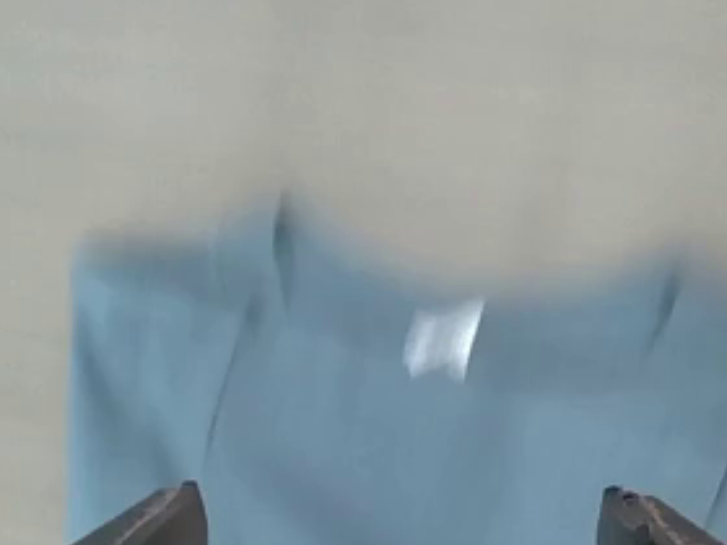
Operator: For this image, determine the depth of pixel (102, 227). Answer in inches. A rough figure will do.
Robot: approx. 17 inches
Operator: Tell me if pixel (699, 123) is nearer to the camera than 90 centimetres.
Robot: yes
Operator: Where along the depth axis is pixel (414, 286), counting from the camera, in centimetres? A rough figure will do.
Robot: approx. 39 centimetres
